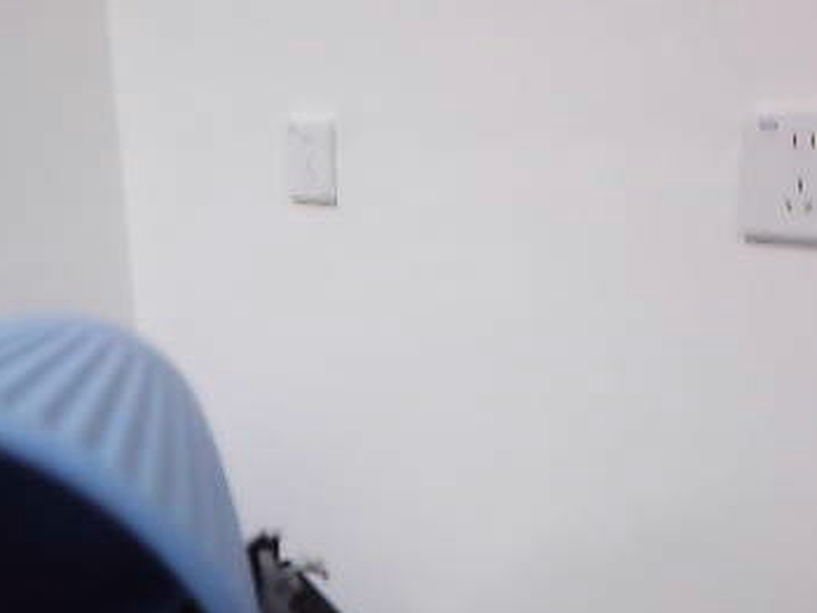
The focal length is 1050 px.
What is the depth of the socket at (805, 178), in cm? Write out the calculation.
True size ≈ 8.7 cm
Edges: (802, 247), (810, 109)
Size in the image = √((810 − 802)² + (247 − 109)²) = 138 px
Distance from the camera = focal length × true size / size in the image = 1050 × 8.7 / 138 = 66.2 cm
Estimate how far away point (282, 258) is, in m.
1.122
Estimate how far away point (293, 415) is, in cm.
117.6
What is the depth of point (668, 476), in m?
0.828
